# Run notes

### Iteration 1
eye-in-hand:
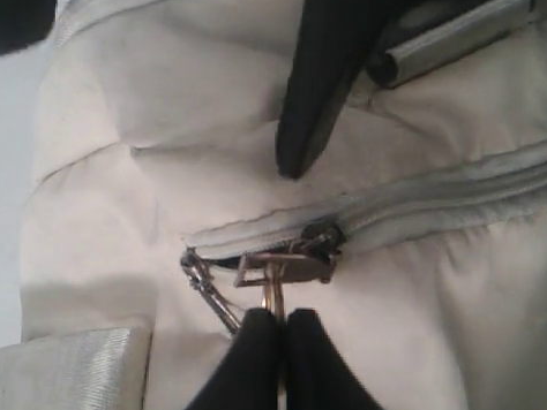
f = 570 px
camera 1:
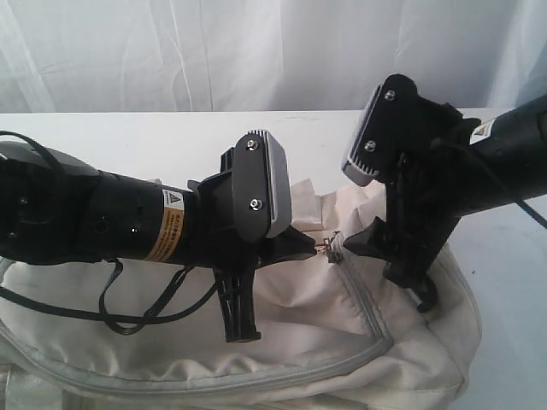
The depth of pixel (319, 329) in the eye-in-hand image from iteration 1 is 4in.
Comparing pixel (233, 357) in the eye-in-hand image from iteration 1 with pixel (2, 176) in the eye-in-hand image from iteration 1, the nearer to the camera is pixel (233, 357) in the eye-in-hand image from iteration 1.

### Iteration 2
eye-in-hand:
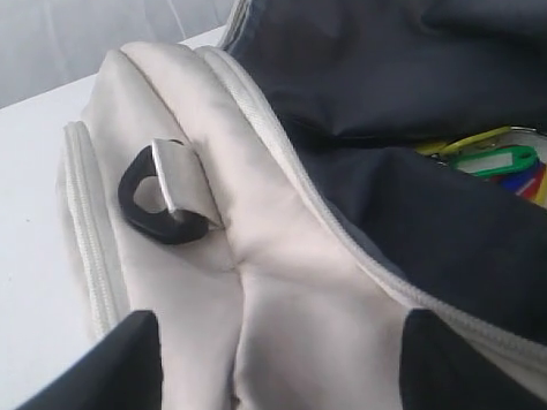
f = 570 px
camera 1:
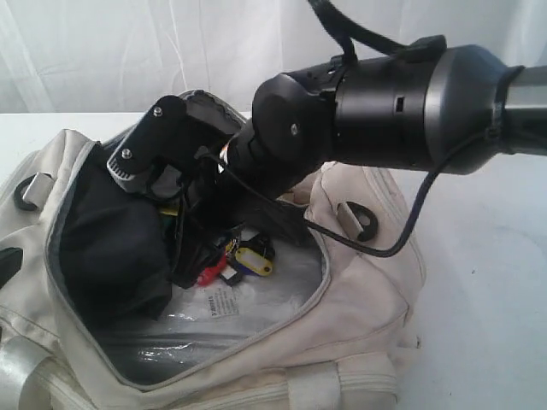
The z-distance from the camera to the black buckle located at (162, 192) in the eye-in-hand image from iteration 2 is 8in.
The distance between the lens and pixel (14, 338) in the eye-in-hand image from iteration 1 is 14in.
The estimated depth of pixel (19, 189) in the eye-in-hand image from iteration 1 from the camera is 16in.
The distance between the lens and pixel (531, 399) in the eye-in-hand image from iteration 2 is 3in.
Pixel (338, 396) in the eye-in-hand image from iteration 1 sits 3in from the camera.
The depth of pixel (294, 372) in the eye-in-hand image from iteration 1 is 4in.
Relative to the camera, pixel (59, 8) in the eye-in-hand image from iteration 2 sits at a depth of 26in.
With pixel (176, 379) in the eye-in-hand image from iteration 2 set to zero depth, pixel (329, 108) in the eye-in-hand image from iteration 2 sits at 7in.
